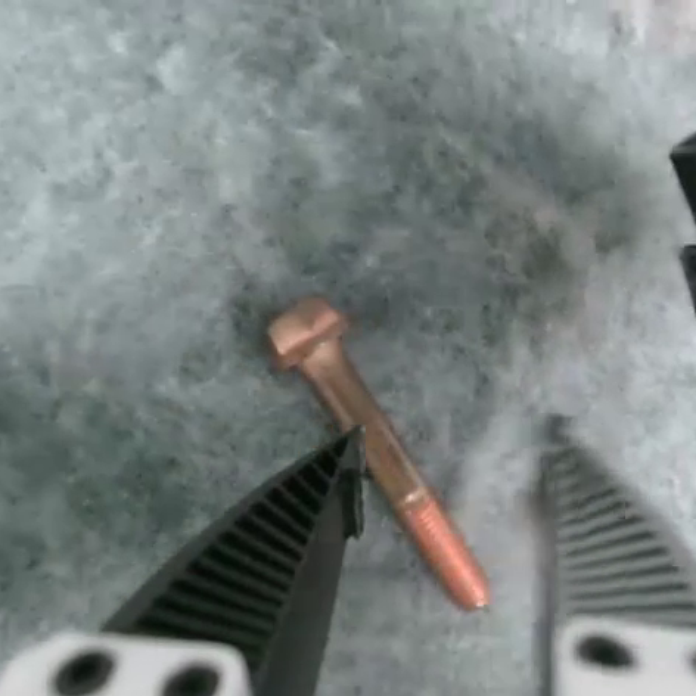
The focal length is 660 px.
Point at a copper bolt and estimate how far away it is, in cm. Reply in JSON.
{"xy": [305, 332], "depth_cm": 13.1}
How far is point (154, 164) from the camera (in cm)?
13.8
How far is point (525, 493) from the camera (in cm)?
15.1
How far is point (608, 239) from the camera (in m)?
0.164
